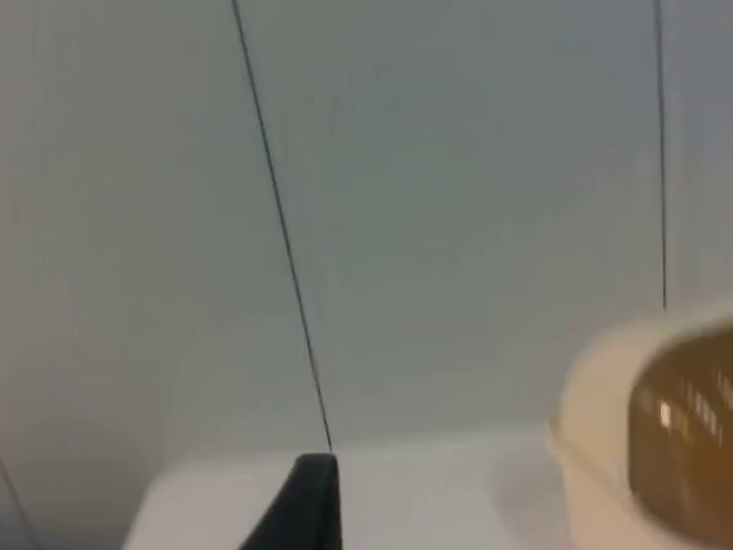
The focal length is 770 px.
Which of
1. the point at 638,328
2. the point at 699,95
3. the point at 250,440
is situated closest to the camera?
the point at 638,328

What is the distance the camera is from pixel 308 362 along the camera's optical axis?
88.7 cm

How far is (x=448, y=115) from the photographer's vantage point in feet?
2.538

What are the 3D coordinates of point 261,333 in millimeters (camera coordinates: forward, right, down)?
(870, -118, 66)

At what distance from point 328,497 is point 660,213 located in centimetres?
76.9

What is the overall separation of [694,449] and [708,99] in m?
0.379

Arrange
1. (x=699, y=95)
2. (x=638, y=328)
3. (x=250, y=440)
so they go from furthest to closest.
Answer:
(x=250, y=440) > (x=699, y=95) > (x=638, y=328)

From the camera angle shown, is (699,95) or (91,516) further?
(91,516)

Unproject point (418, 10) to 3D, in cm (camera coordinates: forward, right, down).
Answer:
(73.4, 4.8, -24.7)

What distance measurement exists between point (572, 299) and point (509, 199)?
14.2 cm

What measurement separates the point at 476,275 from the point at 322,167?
0.206 meters

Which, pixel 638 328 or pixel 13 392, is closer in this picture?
pixel 638 328

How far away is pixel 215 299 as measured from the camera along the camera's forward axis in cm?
85.1

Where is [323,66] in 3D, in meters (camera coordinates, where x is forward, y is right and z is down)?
(0.752, -0.041, -0.201)

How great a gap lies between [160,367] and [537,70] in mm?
516

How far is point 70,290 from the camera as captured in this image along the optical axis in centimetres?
83.9

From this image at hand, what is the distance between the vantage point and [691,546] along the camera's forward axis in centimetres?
53.1

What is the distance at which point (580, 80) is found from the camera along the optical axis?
765 mm

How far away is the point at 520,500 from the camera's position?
80.5cm

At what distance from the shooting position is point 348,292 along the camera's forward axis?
0.853m

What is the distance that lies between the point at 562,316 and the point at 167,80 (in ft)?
1.603

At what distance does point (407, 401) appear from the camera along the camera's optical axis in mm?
914
